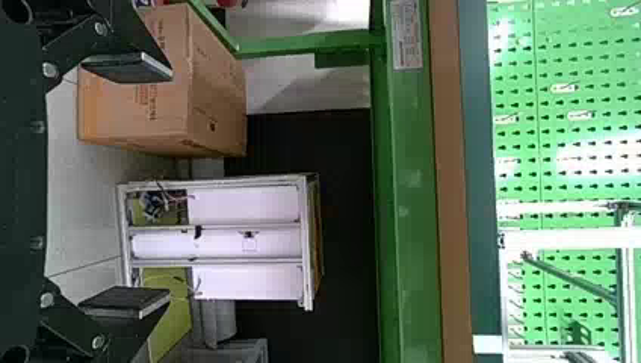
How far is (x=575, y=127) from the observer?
113.4 cm

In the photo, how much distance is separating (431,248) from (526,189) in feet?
2.96

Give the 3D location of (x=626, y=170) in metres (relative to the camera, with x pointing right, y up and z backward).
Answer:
(1.060, 0.047, -1.117)

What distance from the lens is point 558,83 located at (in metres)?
1.14

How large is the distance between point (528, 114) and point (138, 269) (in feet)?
4.51

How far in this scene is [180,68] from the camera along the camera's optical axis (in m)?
0.76

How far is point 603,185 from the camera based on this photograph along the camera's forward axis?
112.5 centimetres

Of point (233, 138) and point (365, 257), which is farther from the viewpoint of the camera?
point (365, 257)

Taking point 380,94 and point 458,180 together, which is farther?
point 380,94

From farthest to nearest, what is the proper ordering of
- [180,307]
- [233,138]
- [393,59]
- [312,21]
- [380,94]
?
1. [312,21]
2. [180,307]
3. [233,138]
4. [380,94]
5. [393,59]

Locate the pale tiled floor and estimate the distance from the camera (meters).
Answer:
[82,218], 0.793 meters

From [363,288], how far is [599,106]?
105.1cm

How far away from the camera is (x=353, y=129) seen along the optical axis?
1.25m

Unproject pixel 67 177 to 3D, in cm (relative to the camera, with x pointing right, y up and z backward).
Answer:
(-59.2, 1.4, -75.8)

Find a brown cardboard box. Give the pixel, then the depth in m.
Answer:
[162,99], 0.757 m

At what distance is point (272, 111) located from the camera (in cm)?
137.8

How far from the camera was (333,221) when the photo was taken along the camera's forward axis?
4.098 feet

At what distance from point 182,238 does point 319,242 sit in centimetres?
42.0

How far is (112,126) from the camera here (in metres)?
0.77
